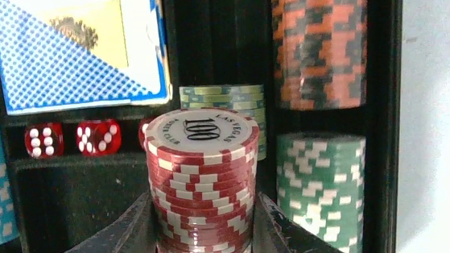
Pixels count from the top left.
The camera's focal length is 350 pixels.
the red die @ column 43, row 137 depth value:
7.4 in
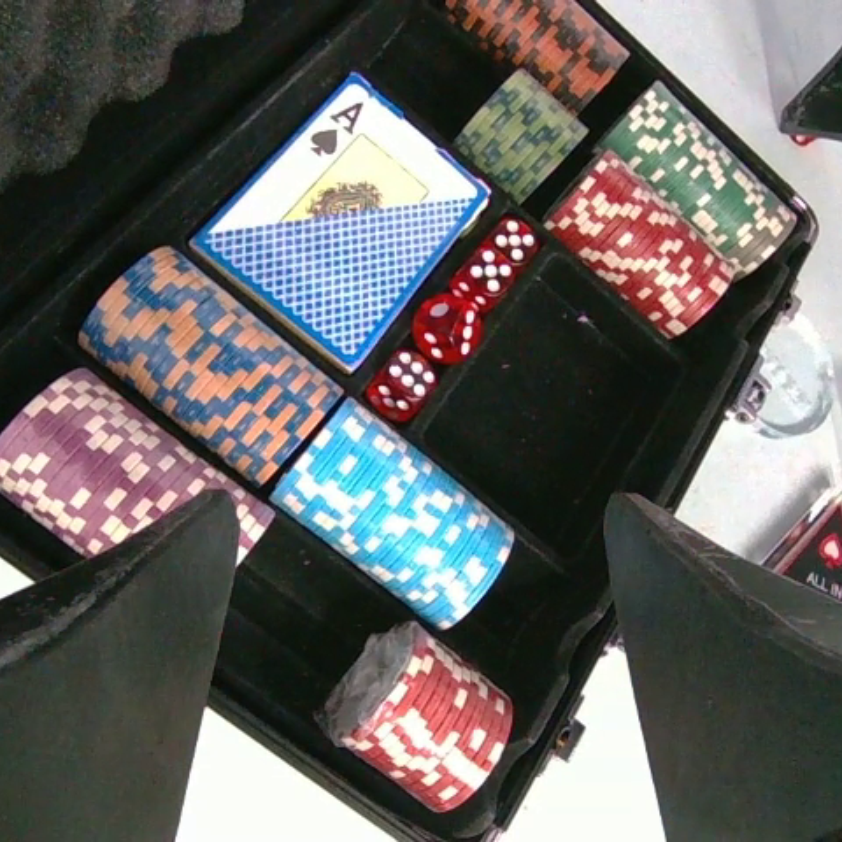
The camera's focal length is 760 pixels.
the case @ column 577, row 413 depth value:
11.6 in
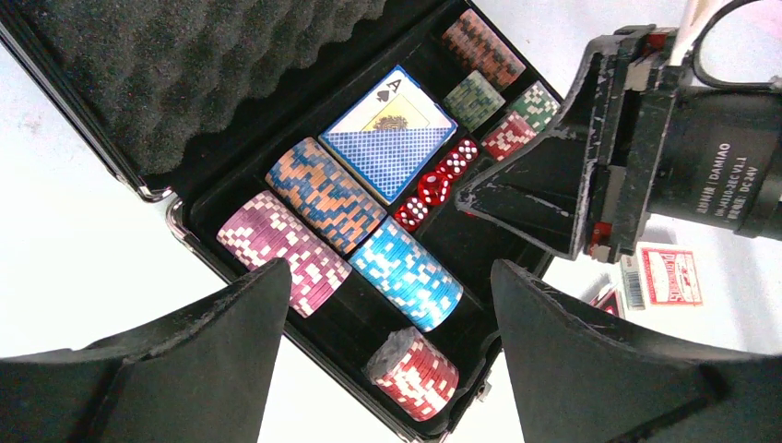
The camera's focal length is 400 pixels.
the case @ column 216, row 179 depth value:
8.6 in
